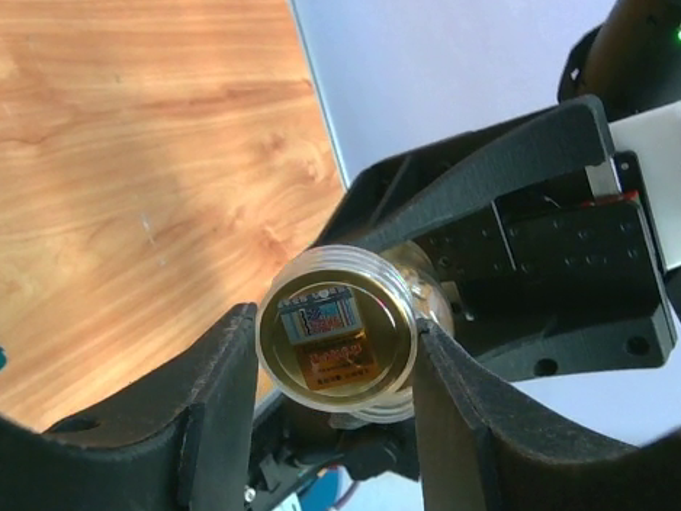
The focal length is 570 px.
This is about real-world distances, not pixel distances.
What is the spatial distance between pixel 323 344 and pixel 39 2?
0.349 m

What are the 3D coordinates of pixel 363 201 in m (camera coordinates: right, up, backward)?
(0.009, 0.022, -0.232)

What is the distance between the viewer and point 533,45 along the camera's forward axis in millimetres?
612

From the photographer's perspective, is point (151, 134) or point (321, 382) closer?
point (321, 382)

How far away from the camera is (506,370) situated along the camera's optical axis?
8.30 inches

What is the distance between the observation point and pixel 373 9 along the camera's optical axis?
0.676 m

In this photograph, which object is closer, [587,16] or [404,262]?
[404,262]

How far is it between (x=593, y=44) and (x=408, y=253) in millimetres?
139

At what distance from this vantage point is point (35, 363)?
32.8 centimetres

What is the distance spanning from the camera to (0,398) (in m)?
0.308

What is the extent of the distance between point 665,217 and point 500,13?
48.6 centimetres

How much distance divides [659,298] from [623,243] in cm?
2.4

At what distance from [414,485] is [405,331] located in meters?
0.649

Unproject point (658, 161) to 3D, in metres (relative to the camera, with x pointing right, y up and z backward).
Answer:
(0.111, 0.033, -0.197)

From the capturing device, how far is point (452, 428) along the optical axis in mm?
94

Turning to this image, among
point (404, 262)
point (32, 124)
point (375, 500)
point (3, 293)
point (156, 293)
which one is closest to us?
point (404, 262)

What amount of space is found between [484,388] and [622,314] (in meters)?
0.131

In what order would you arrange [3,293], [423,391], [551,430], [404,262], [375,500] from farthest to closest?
1. [375,500]
2. [3,293]
3. [404,262]
4. [423,391]
5. [551,430]

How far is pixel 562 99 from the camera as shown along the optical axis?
10.88 inches

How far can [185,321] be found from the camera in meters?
0.431

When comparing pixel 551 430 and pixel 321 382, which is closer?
pixel 551 430

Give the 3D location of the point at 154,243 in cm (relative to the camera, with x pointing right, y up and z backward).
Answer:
(-13.6, 0.9, -41.6)

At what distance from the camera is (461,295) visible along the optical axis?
253mm
